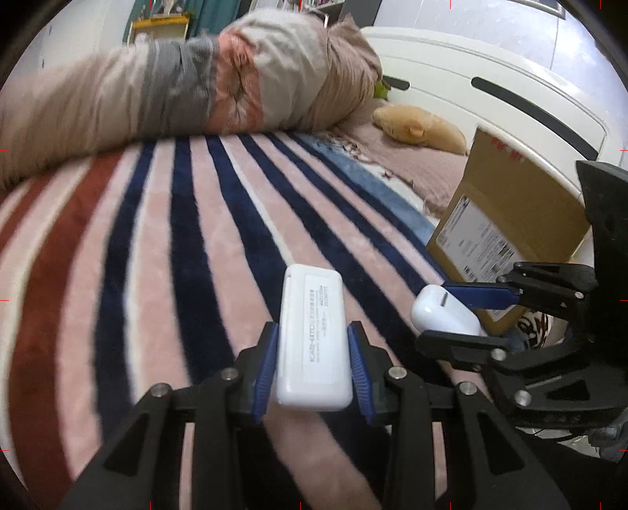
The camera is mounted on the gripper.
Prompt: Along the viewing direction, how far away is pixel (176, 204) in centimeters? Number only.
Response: 23.6

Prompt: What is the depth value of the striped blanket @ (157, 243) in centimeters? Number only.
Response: 18.7

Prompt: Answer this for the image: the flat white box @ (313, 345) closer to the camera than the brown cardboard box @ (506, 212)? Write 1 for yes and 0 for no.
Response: 1

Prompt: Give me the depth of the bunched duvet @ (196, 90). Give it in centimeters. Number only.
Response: 33.3

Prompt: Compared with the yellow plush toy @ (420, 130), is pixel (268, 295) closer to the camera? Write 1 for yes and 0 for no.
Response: 1

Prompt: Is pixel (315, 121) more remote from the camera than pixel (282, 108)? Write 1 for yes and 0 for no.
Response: 1

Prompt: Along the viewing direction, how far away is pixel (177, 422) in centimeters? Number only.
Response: 6.1

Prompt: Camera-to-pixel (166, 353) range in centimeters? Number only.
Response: 12.4

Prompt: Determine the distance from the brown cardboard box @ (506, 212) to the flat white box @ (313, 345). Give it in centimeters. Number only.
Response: 22.2

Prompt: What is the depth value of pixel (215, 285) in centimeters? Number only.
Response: 17.4

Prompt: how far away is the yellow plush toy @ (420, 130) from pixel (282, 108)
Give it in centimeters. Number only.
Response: 31.5

